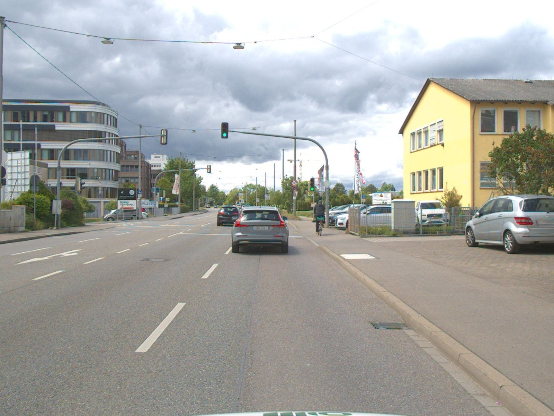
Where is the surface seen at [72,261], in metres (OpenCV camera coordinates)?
(-5.69, 1.43, 15.57)

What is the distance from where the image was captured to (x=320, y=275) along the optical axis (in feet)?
42.5

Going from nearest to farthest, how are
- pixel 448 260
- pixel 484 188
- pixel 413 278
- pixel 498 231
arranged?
pixel 413 278 → pixel 448 260 → pixel 498 231 → pixel 484 188

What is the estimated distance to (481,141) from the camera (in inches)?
1398

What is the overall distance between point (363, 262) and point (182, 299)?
20.4ft

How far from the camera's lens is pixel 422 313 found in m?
7.76

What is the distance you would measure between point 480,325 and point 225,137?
99.7 feet

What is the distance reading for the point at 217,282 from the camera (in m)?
11.6

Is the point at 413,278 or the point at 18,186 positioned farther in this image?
the point at 18,186

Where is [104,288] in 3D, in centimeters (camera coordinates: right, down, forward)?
(-323, 143, 1045)

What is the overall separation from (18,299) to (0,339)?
9.48 ft

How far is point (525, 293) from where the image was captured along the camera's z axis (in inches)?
361

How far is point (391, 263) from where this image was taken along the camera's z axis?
1407cm

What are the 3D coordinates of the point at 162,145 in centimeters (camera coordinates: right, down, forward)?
(-752, -391, 3688)

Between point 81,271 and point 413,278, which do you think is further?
point 81,271

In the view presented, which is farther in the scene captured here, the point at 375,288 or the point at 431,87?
the point at 431,87

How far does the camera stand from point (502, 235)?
16.2 meters

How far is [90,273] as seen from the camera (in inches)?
503

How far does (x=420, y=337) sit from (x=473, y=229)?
12344 millimetres

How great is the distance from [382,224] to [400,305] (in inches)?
1006

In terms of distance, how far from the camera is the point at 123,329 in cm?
704

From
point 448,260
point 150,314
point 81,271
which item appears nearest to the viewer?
point 150,314

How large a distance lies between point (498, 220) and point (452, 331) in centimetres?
1086
